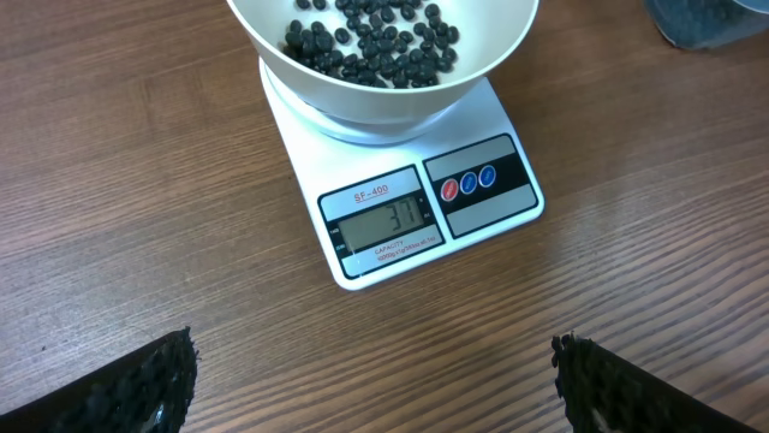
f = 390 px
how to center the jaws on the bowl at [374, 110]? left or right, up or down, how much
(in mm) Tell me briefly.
Roughly 5 millimetres to the left and 35 millimetres up.

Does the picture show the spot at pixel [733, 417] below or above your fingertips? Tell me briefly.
In the picture, the spot at pixel [733, 417] is below the fingertips.

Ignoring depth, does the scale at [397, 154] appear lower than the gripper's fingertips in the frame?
No.

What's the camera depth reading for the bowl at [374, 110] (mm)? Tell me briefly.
Around 193 millimetres.

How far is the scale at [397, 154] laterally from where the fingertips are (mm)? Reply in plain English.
7 millimetres to the right to line up with the scale at [397, 154].

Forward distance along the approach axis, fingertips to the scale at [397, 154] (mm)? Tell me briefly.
177 millimetres along the approach axis.

